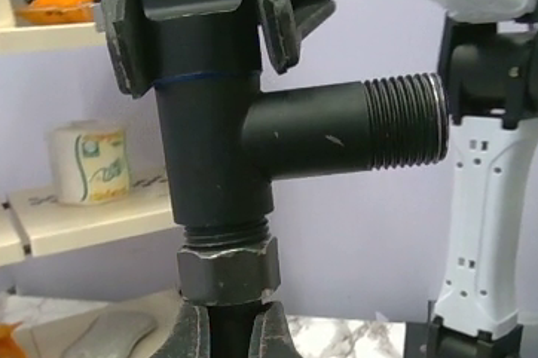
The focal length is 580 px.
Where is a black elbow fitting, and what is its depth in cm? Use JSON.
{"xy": [387, 124], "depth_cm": 12.0}
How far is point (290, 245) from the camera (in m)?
0.92
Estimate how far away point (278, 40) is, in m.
0.12
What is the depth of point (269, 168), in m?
0.13
